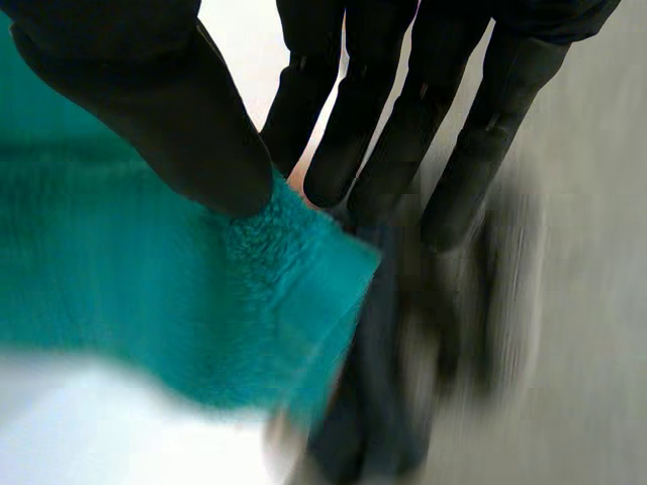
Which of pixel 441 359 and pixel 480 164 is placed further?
pixel 441 359

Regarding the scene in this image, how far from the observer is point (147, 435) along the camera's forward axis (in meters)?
0.226

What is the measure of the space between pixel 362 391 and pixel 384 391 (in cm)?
1.4

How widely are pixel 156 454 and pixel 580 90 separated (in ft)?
2.095

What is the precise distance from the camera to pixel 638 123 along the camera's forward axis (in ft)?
1.729

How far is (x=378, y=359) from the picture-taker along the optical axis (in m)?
0.244

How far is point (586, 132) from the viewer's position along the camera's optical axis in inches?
21.76

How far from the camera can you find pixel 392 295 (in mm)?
243

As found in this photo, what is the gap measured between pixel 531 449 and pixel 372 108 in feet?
2.829

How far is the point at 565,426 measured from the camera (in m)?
0.714

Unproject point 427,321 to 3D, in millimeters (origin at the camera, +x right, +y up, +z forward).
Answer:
(67, -52, 249)

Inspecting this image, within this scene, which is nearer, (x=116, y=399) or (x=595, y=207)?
(x=116, y=399)

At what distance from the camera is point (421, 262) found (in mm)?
240

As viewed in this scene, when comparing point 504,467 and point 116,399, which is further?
point 504,467

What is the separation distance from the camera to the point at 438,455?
0.853 m

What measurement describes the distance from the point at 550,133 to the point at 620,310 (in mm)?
299

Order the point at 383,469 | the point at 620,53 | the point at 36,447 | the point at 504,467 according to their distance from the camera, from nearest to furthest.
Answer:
the point at 36,447, the point at 383,469, the point at 620,53, the point at 504,467

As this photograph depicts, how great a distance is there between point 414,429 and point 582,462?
0.701 meters

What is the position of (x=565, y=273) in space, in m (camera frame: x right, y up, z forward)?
(0.389, -0.054, 0.626)

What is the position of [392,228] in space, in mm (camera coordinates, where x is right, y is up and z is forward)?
(42, 6, 232)

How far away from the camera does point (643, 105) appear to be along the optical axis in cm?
51.9

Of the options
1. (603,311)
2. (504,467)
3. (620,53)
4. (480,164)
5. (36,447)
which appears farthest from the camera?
(504,467)

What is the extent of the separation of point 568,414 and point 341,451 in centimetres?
64.2
